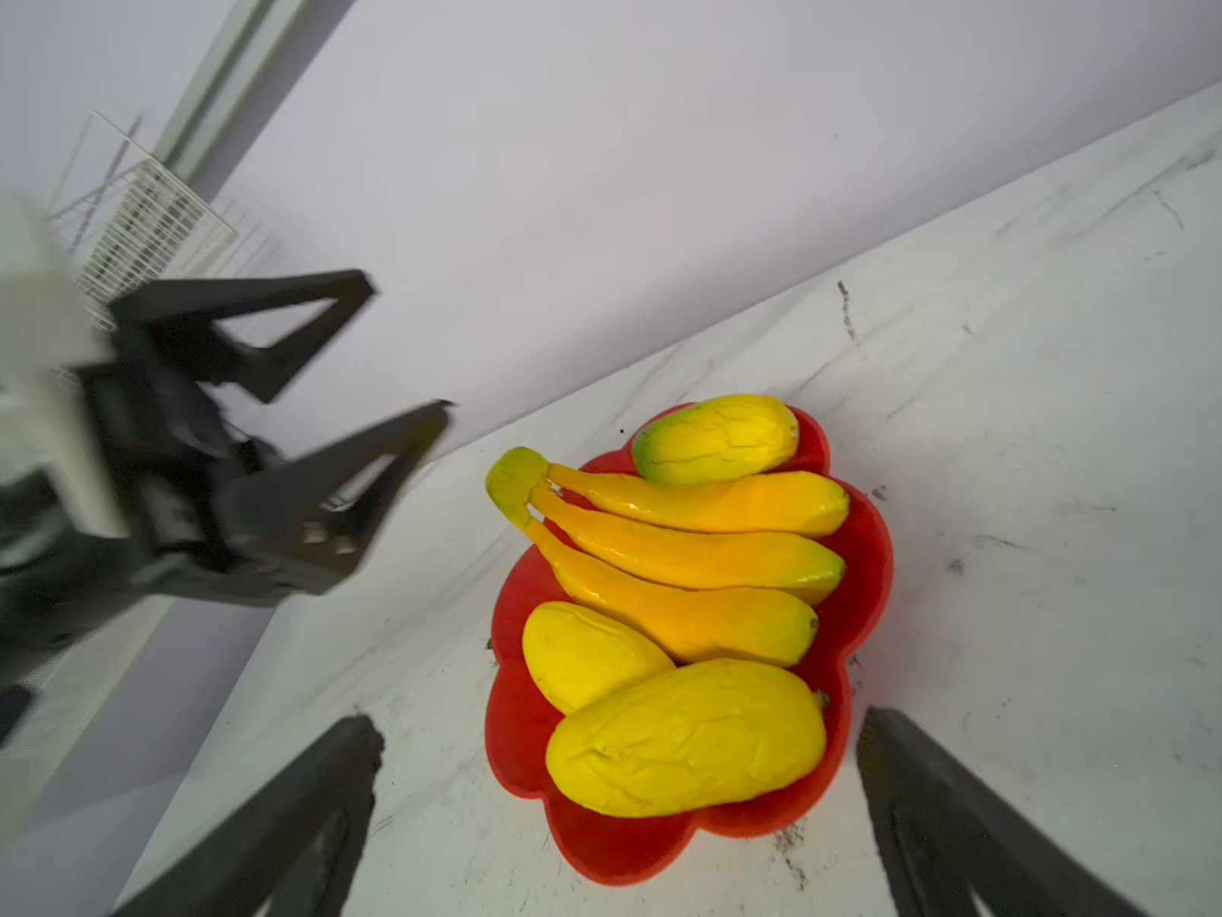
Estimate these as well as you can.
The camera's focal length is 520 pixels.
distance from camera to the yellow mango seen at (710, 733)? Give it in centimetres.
The yellow mango seen at (710, 733) appears at a camera distance of 19.9 cm.
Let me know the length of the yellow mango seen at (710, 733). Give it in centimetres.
The true length of the yellow mango seen at (710, 733), not its pixel size, is 11.9 cm.
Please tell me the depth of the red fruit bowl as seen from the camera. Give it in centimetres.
Along the camera's viewing axis, the red fruit bowl is 22.4 cm out.
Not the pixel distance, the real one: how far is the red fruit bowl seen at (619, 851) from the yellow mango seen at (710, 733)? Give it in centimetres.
The Euclidean distance from the red fruit bowl seen at (619, 851) to the yellow mango seen at (710, 733) measures 7.5 cm.
